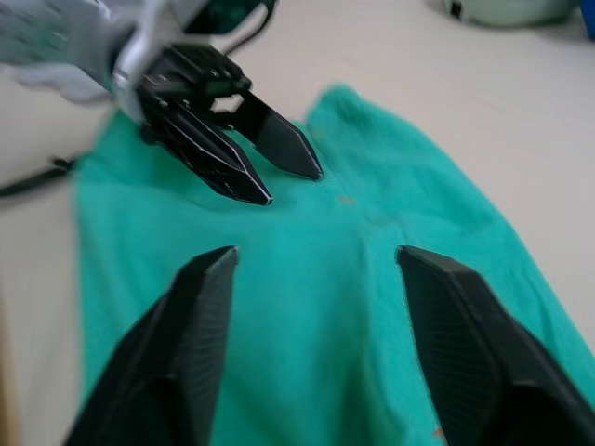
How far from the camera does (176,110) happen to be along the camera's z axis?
0.19m

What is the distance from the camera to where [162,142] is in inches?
7.72

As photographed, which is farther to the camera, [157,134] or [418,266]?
[157,134]

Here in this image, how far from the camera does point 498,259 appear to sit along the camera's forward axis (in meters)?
0.20

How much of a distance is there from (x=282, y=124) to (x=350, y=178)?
0.06 m

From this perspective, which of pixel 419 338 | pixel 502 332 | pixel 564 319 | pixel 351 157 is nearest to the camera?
pixel 502 332

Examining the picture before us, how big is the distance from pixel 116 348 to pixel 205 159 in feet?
0.43

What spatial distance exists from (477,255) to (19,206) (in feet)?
1.04

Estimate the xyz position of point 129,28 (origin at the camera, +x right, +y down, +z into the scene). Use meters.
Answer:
(-0.089, -0.102, 0.190)

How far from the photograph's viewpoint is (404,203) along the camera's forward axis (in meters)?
0.22

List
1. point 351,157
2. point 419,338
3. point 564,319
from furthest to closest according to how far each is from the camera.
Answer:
point 351,157 > point 564,319 > point 419,338

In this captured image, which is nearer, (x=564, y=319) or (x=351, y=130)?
(x=564, y=319)

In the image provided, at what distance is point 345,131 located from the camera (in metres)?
0.26

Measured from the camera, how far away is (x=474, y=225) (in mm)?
209

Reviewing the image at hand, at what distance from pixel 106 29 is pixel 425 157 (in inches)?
7.89

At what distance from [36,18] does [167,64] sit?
72mm

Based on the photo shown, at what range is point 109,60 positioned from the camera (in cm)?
19.5

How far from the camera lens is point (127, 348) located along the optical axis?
6.4 centimetres

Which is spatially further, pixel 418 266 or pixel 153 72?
pixel 153 72

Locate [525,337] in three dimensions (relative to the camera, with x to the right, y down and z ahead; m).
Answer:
(0.039, 0.020, 0.062)

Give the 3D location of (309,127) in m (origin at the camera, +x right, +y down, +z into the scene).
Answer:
(0.009, -0.069, 0.271)

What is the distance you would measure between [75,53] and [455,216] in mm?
236

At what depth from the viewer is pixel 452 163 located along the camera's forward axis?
0.23 metres
